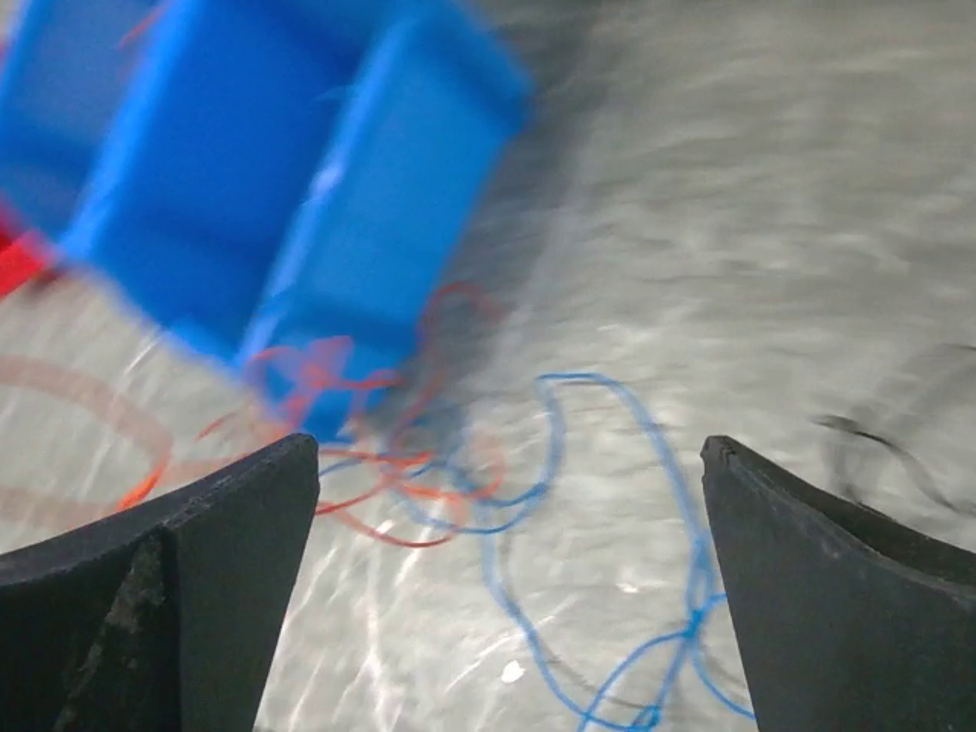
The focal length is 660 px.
[request] How far are you from the blue plastic two-compartment bin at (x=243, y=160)? Measure from the fingertips.
[1] 0.32 metres [2] 0.15 metres [3] 0.07 metres
[reply] 1
